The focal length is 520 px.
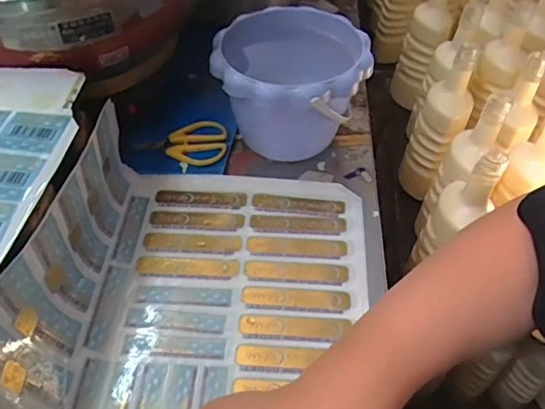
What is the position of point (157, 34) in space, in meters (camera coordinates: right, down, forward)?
(-0.114, -0.167, 0.521)

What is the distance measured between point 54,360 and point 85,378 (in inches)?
1.12

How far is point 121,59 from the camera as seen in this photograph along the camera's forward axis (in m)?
0.48

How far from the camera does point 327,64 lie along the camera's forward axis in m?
0.57

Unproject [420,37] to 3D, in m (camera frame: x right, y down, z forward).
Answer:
(0.262, -0.295, 0.945)

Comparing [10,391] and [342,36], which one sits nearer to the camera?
[10,391]

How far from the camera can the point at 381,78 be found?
1.17m

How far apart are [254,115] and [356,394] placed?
29.8 cm

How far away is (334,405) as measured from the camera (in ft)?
1.01

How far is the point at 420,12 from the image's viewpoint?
0.93 metres

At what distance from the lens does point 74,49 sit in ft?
1.47

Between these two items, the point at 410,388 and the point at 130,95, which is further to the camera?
the point at 130,95

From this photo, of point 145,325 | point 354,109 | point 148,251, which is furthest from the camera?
point 354,109

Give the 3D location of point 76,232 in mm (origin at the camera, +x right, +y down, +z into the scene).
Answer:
(-163, 23, 429)

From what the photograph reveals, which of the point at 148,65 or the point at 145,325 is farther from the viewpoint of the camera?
the point at 148,65

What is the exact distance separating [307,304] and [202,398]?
12.0 centimetres

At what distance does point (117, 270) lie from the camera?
0.47 metres

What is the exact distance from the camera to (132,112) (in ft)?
1.88

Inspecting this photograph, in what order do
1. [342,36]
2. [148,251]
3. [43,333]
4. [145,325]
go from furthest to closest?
[342,36]
[148,251]
[145,325]
[43,333]

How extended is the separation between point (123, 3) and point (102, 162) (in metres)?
0.14

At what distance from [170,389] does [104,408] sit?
0.163 ft

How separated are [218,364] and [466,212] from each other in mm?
351

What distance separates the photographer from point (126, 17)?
17.58 inches
